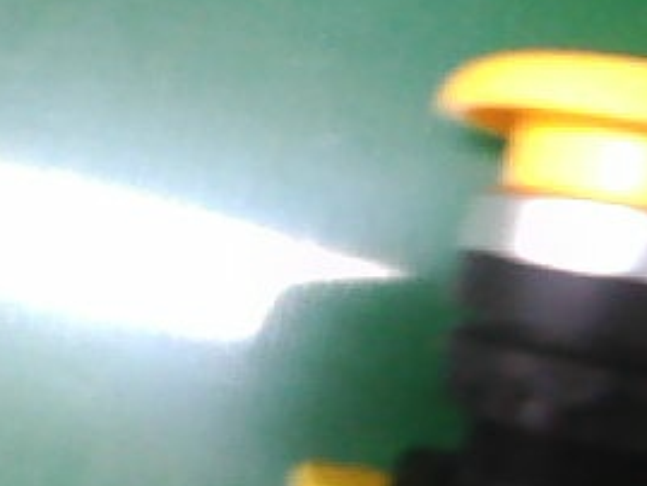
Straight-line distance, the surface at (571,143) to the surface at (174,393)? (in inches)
Approximately 2.1 inches
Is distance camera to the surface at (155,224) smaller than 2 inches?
Nope
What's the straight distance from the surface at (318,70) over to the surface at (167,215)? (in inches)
Approximately 0.9 inches
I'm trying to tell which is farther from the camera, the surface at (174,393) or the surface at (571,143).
The surface at (174,393)
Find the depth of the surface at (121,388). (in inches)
Approximately 5.2 inches
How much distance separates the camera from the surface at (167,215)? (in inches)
Approximately 5.2 inches
